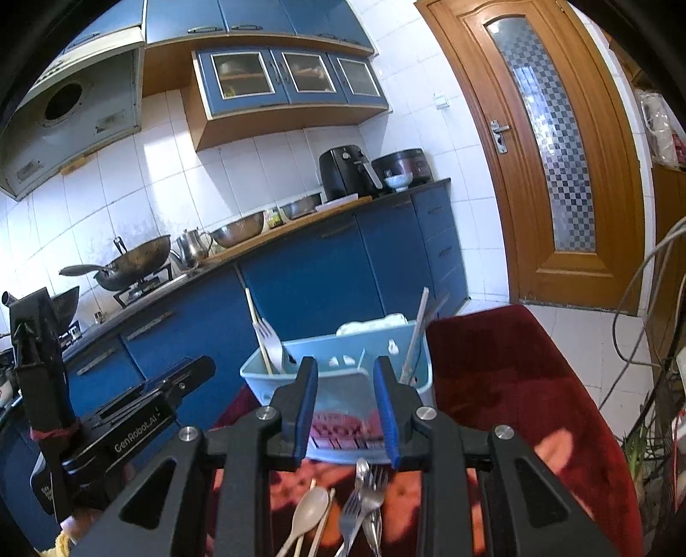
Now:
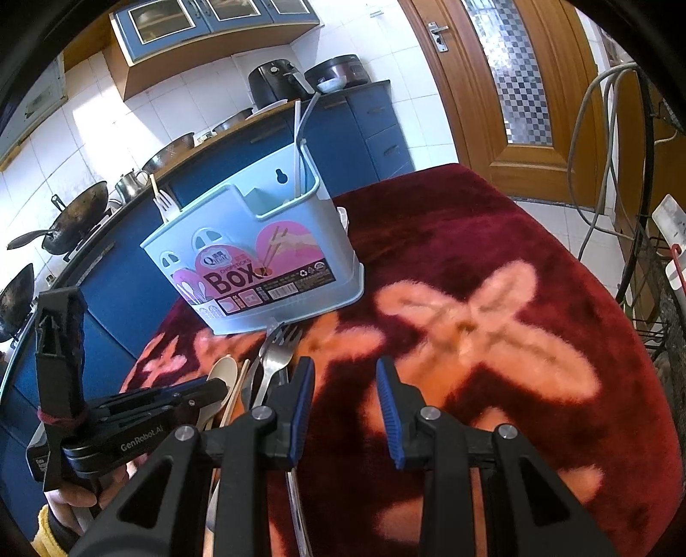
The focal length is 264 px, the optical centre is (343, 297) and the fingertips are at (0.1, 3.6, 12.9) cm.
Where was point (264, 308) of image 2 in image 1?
[357, 451]
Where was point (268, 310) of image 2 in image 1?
[359, 453]
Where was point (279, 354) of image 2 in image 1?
[374, 497]
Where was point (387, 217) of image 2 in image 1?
[461, 368]
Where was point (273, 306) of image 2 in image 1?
[366, 451]
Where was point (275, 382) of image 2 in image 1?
[368, 519]
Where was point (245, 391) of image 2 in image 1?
[347, 526]
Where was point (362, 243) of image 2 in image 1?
[440, 394]
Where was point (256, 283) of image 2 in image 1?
[358, 436]
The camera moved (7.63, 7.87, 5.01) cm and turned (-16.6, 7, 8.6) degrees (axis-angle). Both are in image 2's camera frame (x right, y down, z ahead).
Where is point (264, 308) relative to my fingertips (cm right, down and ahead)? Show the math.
Same point in image 1: (357, 451)
Lens distortion: too large to triangulate
Depth by eye ≈ 24.3 cm
Right of the camera ≈ -7.5 cm
Down from the camera ≈ 1.0 cm
From the fingertips = (right, down, depth) - fingertips = (-7.5, 1.0, 24.3) - (0.1, 3.6, 12.9) = (-7.6, -2.6, 11.4) cm
Is that point where the fingertips would close? no
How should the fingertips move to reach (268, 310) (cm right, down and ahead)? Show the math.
Same point in image 1: (359, 453)
Lens distortion: too large to triangulate
Depth by eye ≈ 24.6 cm
Right of the camera ≈ -7.3 cm
Down from the camera ≈ 1.3 cm
From the fingertips = (right, down, depth) - fingertips = (-7.3, 1.3, 24.6) - (0.1, 3.6, 12.9) = (-7.4, -2.3, 11.7) cm
Is that point where the fingertips would close? no
